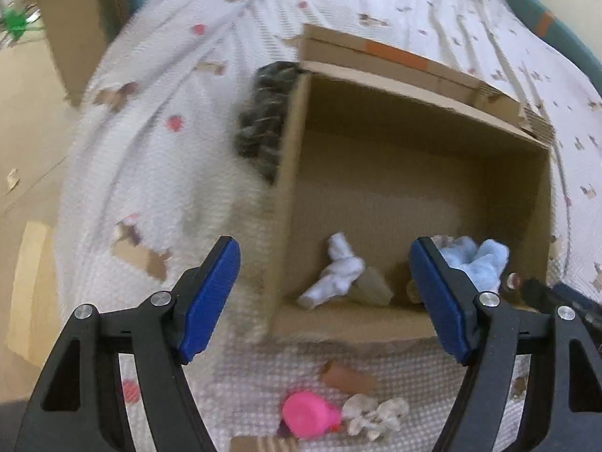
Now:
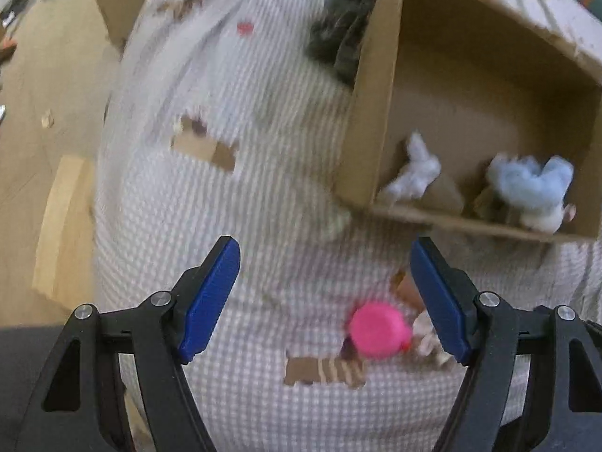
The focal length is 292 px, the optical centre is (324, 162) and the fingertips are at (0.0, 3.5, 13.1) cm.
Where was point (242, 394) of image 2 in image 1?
out of view
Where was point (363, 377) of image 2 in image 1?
out of view
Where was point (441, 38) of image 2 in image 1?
[362, 128]
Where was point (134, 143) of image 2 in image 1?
[81, 248]
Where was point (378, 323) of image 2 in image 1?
[305, 412]
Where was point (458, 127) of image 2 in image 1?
[385, 217]
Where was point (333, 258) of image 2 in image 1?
[261, 357]
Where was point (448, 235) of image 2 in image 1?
[370, 335]
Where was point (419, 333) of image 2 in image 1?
[349, 416]
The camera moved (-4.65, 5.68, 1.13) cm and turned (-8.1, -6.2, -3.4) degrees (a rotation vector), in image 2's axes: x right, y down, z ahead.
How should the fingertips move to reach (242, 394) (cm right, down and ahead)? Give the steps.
Match in image 1: out of view, so can't triangulate
Depth ≈ 15.2 cm
Right of the camera ≈ -5.8 cm
Down from the camera ≈ 16.5 cm
From the fingertips = (right, down, depth) - fingertips = (-5.8, 16.5, 15.2) - (0.0, 3.5, 13.1) = (-5.8, 13.0, 2.1) cm
Between the fingers? no
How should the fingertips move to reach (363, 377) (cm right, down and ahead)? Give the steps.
Match in image 1: out of view, so can't triangulate
Depth ≈ 17.9 cm
Right of the camera ≈ 3.0 cm
Down from the camera ≈ 16.6 cm
From the fingertips = (right, down, depth) - fingertips = (3.0, 16.6, 17.9) - (0.0, 3.5, 13.1) = (3.0, 13.1, 4.8) cm
Between the fingers? no
